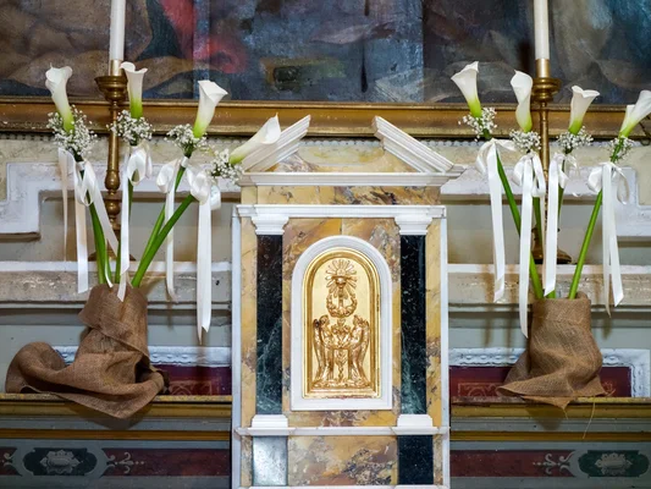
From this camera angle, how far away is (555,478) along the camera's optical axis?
22.1 ft

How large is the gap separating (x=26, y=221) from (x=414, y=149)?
2175 millimetres

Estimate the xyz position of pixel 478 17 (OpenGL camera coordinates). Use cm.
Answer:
(63, 93, -896)

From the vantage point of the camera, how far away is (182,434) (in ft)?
21.9

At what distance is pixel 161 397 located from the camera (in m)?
6.64

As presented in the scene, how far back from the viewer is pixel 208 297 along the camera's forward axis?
6.91 metres

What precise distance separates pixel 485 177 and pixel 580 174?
2.85ft

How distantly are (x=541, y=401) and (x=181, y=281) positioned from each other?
4.42ft

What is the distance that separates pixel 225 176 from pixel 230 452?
0.86 meters

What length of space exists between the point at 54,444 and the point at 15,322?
84 cm

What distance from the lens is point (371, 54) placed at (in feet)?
29.1

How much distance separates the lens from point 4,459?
6.64 meters

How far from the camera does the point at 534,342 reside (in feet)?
23.0

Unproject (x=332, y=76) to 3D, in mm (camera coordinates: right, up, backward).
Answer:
(30, 683, -8837)

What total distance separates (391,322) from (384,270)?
0.53 feet

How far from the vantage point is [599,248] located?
28.4ft

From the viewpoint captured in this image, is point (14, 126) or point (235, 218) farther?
point (14, 126)

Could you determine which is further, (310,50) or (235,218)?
(310,50)

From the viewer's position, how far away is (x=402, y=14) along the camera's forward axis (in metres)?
8.93

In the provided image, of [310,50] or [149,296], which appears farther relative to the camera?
[310,50]

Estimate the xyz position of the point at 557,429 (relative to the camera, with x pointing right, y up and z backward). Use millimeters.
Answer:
(721, -575, -6752)
